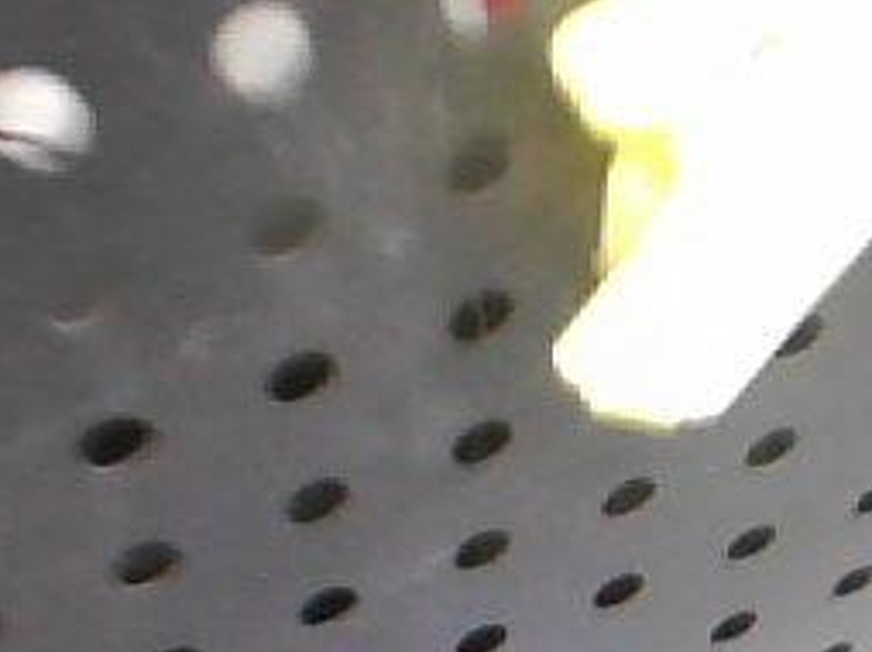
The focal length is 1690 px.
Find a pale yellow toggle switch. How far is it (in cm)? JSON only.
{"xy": [760, 118], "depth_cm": 12.7}
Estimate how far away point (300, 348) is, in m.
0.148
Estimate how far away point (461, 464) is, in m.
0.168
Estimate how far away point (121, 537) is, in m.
0.155
